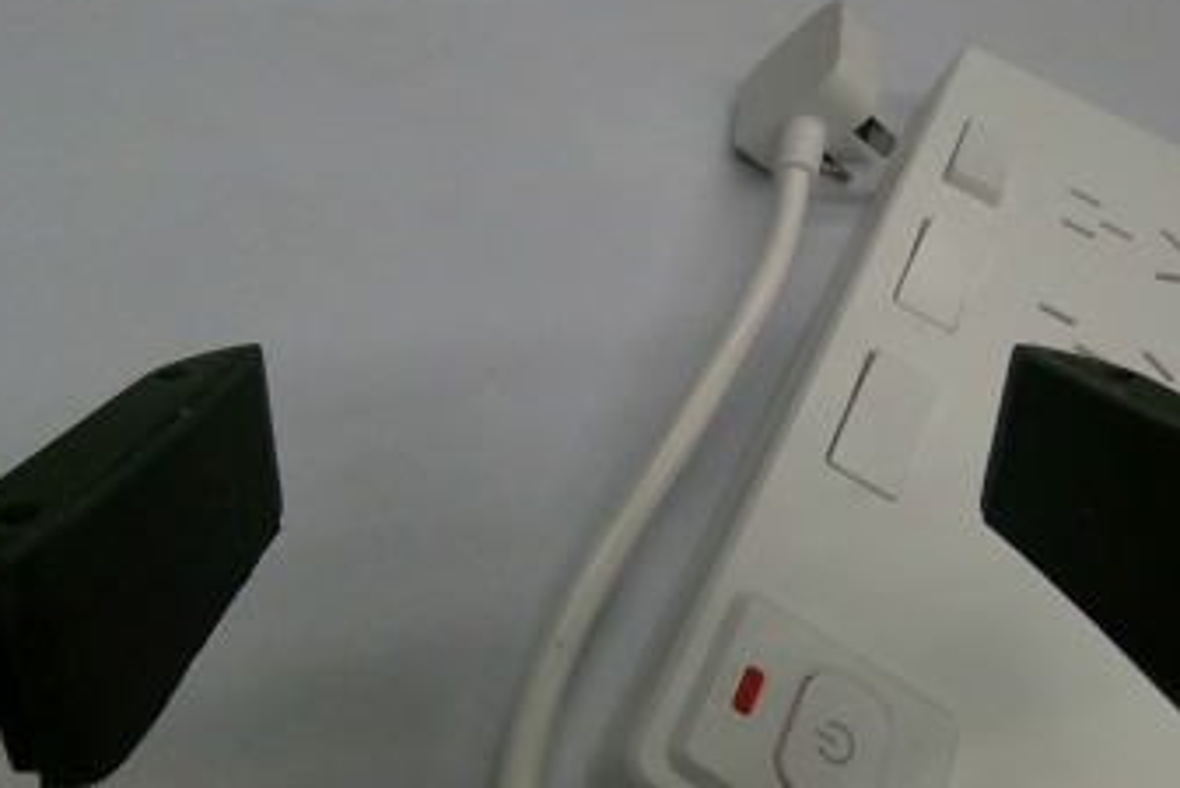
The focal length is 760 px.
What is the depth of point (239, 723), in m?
0.12
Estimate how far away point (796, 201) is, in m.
0.17
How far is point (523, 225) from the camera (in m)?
0.19
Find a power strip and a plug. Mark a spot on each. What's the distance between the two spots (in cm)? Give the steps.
Power strip: at (877, 656), depth ≈ 12.0 cm
Plug: at (814, 78), depth ≈ 18.6 cm
Difference across the image ≈ 11.7 cm
Depth difference = 18.6 - 12.0 = 6.6 cm
Straight-line distance = √(difference across the image² + depth difference²) = √(11.7² + 6.6²) = 13.4 cm
